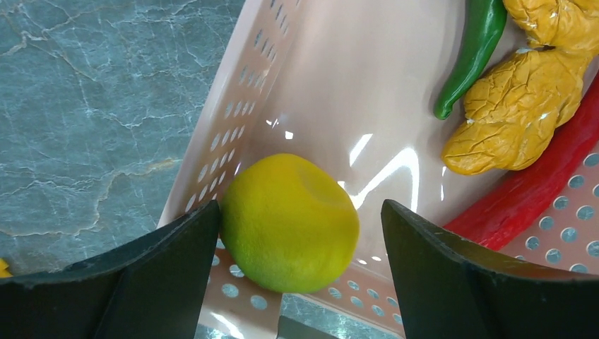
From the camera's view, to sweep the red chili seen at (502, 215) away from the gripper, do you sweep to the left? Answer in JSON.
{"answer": "no"}
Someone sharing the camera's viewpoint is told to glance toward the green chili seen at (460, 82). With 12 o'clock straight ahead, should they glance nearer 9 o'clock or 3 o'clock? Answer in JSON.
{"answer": "3 o'clock"}
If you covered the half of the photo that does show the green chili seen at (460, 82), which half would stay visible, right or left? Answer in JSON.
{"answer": "left"}
